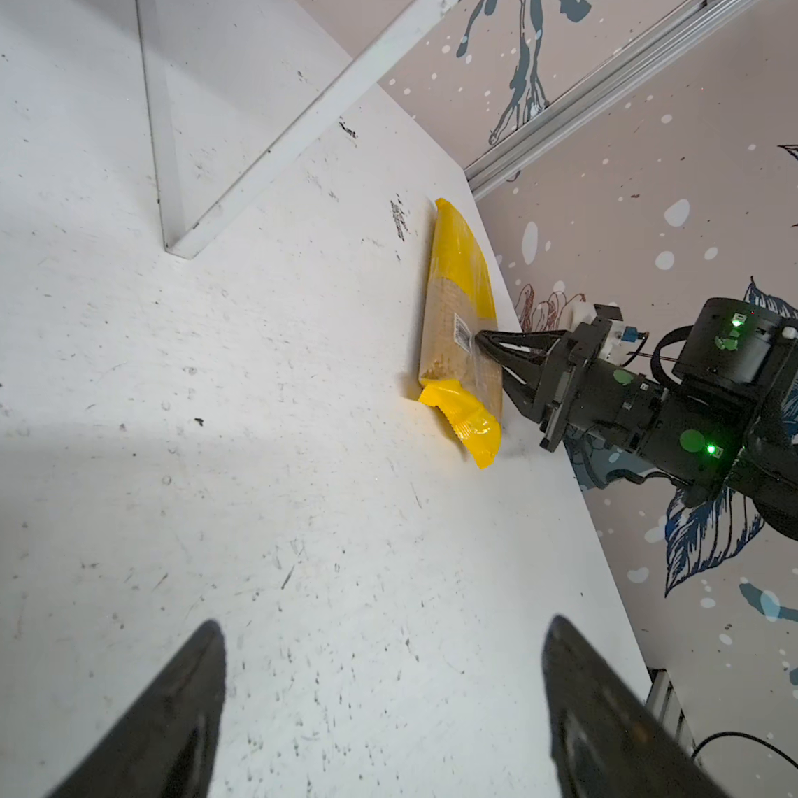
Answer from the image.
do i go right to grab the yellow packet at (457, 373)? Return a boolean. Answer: true
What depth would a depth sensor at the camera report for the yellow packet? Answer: It's about 14.6 inches away.
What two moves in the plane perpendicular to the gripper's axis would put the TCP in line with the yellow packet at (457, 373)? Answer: Move 2.5 inches to the right and 3.2 inches down.
